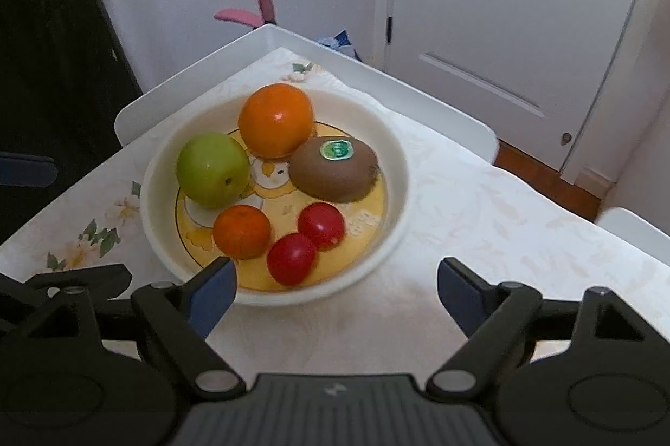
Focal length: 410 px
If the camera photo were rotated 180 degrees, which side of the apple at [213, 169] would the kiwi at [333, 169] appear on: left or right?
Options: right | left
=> left
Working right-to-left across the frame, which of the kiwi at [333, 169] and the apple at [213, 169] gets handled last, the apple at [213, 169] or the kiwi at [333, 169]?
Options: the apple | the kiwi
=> the apple
